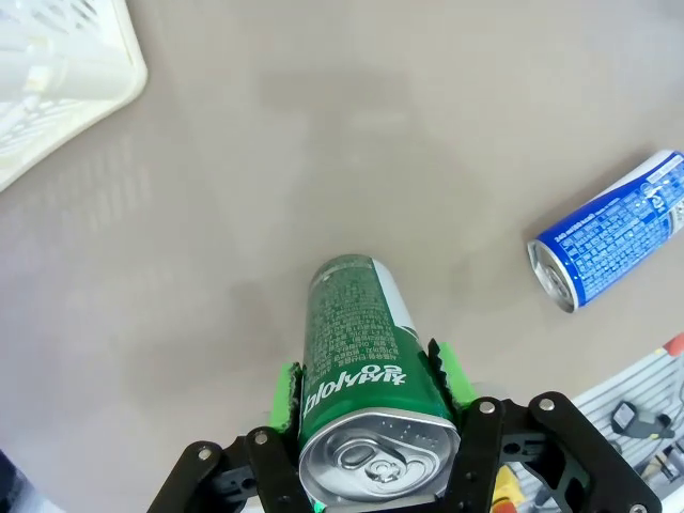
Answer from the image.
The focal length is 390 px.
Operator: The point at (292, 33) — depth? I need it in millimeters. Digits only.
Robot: 180
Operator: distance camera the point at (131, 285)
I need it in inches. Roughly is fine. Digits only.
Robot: 9
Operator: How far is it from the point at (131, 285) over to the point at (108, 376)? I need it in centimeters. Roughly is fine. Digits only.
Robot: 9
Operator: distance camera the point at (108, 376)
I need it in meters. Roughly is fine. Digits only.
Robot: 0.25
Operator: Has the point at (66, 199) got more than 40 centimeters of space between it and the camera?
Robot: no
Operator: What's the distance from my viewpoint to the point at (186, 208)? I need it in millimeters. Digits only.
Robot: 211
